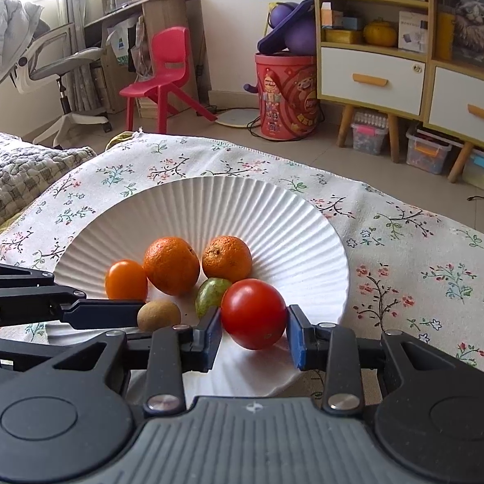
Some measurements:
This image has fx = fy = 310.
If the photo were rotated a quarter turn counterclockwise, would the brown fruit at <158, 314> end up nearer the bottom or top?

bottom

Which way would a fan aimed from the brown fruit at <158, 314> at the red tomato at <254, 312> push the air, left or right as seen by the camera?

right

